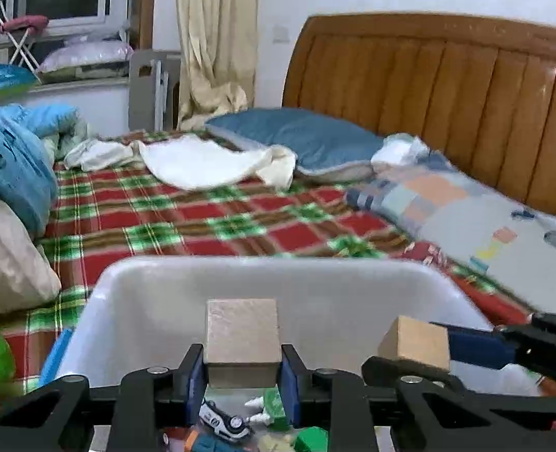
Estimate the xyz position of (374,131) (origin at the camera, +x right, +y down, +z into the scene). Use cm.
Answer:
(32.2, -31.6, 122.4)

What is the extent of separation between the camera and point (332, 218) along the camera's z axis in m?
0.755

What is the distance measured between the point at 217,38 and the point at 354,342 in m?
1.881

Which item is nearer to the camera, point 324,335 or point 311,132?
point 324,335

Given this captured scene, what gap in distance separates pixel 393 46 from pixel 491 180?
1.834 feet

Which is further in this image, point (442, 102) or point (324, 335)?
point (442, 102)

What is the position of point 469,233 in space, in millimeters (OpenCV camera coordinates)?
(350, 6, 642)

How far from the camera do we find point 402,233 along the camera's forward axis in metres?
0.712

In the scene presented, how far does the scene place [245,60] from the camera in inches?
77.47

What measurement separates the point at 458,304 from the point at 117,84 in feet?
6.556

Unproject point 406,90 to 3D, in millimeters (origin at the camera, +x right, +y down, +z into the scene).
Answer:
(406, -427, 1107)

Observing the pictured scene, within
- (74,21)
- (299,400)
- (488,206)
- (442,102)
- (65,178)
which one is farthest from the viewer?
(74,21)

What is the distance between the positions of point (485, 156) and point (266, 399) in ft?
2.891

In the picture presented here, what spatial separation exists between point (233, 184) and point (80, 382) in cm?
81.8

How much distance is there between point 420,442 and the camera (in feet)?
0.218

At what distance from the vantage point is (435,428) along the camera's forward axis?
0.221 ft

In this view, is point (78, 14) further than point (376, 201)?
Yes

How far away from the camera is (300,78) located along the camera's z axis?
1.541 metres

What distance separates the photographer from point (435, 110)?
1024 mm

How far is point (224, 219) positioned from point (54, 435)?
65.8 cm

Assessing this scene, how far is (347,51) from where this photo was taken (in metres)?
1.321

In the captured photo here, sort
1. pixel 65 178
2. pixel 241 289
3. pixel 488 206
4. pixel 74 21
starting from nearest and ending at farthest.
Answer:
pixel 241 289 < pixel 488 206 < pixel 65 178 < pixel 74 21

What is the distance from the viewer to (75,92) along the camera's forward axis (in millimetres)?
1714
